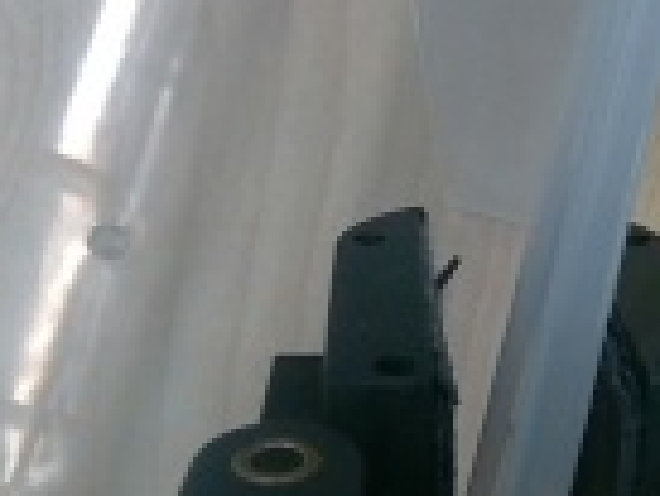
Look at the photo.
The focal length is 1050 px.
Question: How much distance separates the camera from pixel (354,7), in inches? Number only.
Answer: 7.3

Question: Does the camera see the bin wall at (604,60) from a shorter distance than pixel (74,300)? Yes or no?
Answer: yes

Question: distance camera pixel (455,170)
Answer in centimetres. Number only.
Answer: 16.9

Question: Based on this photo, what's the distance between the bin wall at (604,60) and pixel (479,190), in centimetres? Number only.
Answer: 8.4

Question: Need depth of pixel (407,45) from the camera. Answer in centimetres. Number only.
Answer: 18.1

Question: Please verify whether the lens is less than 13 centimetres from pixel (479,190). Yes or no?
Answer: no

